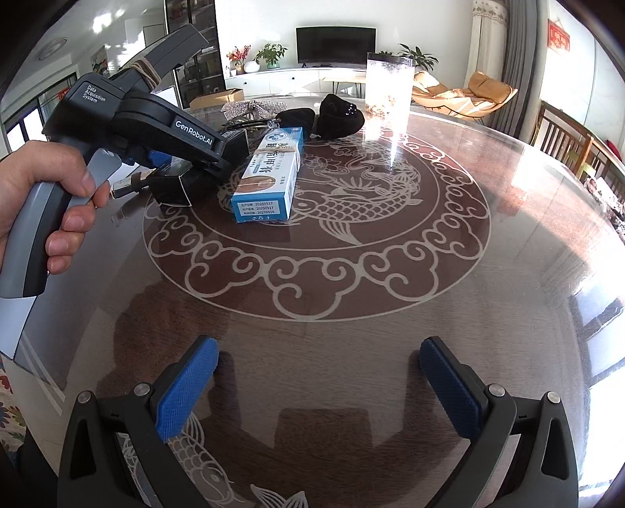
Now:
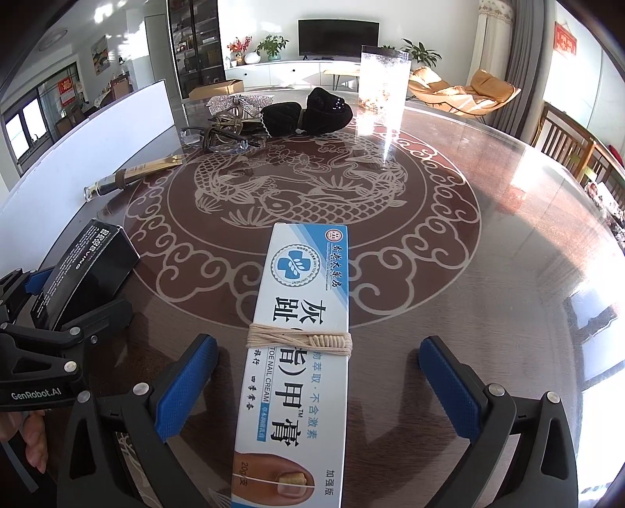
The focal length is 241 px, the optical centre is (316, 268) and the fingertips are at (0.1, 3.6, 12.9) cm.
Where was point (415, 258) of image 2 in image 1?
[435, 250]
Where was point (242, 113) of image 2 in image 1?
[257, 118]
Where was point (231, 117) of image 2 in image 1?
[246, 122]
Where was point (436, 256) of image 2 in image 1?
[454, 249]
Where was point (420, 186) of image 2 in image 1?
[433, 186]
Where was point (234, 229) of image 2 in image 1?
[263, 226]
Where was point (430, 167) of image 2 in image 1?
[439, 168]
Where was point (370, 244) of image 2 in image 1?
[395, 238]
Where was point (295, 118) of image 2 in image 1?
[310, 124]
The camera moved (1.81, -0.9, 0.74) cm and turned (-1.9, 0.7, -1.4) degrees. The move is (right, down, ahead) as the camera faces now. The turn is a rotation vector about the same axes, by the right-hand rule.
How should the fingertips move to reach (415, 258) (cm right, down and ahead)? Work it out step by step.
In image 1: (435, 250)
Lens distortion: too large to triangulate
Estimated depth ≈ 14.8 cm
Right of the camera ≈ 6.4 cm
Down from the camera ≈ -0.7 cm
From the fingertips = (right, down, depth) - fingertips = (6.4, -0.7, 14.8) - (0.1, 3.6, 12.9) = (6.3, -4.3, 1.9) cm
Would closing now pinch that exact spot? no
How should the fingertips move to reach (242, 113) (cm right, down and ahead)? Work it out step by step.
In image 1: (257, 118)
Lens distortion: too large to triangulate
Estimated depth ≈ 23.5 cm
Right of the camera ≈ -8.8 cm
Down from the camera ≈ -18.4 cm
From the fingertips = (right, down, depth) - fingertips = (-8.8, -18.4, 23.5) - (0.1, 3.6, 12.9) = (-8.9, -22.0, 10.6) cm
Would closing now pinch that exact spot? no
